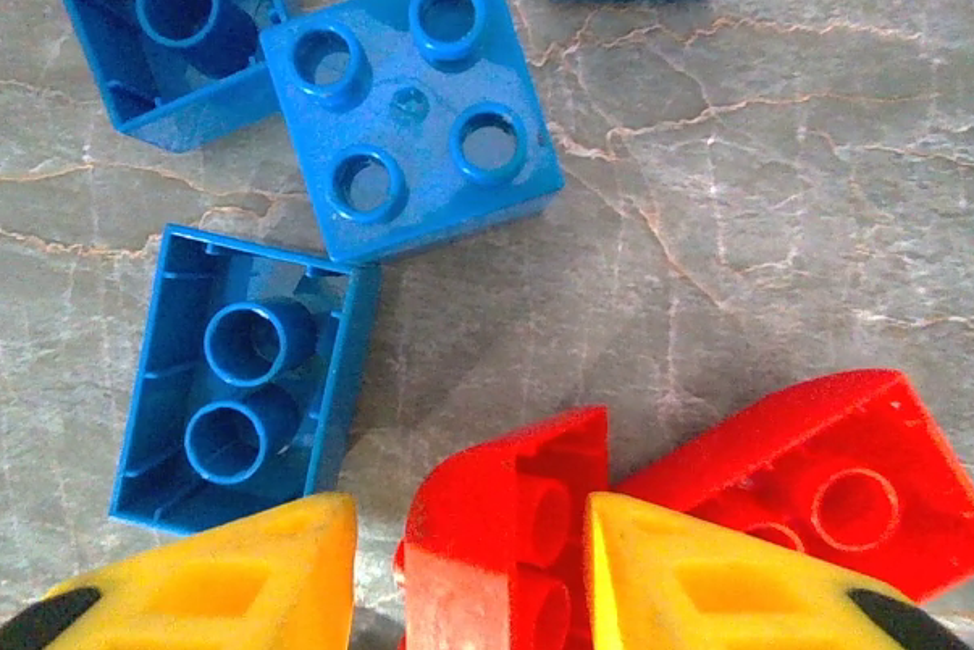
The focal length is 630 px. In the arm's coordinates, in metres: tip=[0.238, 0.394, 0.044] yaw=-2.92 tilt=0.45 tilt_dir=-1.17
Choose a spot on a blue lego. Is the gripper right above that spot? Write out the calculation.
Blue lego: pixel (256, 343)
Spot straight below the gripper: (482, 470)
Offset right in the picture ≈ -0.039 m
Offset up in the picture ≈ 0.025 m
Picture right, in the arm's axes = (cos(yaw), sin(yaw)) = (cos(-2.92), sin(-2.92)) = (-0.976, -0.220)
Picture up, in the arm's axes = (-sin(yaw), cos(yaw)) = (0.220, -0.976)
Move = offset right × picture right + offset up × picture up = -0.039 × (-0.976, -0.220) + 0.025 × (0.220, -0.976) = (0.044, -0.016) m
New position = tip + move = (0.238, 0.394) + (0.044, -0.016) = (0.282, 0.378) m
Distance to move = √(0.044² + (-0.016)²) = 0.047 m
Lined up (within 0.02 m)? 0.047 ≥ 0.02, so no
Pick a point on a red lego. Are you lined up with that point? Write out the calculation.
Red lego: pixel (837, 469)
Spot straight below the gripper: (482, 470)
Offset right in the picture ≈ 0.055 m
Offset up in the picture ≈ 0.008 m
Picture right, in the arm's axes = (cos(yaw), sin(yaw)) = (cos(-2.92), sin(-2.92)) = (-0.976, -0.220)
Picture up, in the arm's axes = (-sin(yaw), cos(yaw)) = (0.220, -0.976)
Move = offset right × picture right + offset up × picture up = 0.055 × (-0.976, -0.220) + 0.008 × (0.220, -0.976) = (-0.052, -0.020) m
New position = tip + move = (0.238, 0.394) + (-0.052, -0.020) = (0.186, 0.374) m
Distance to move = √((-0.052)² + (-0.020)²) = 0.056 m
Lined up (within 0.02 m)? 0.056 ≥ 0.02, so no
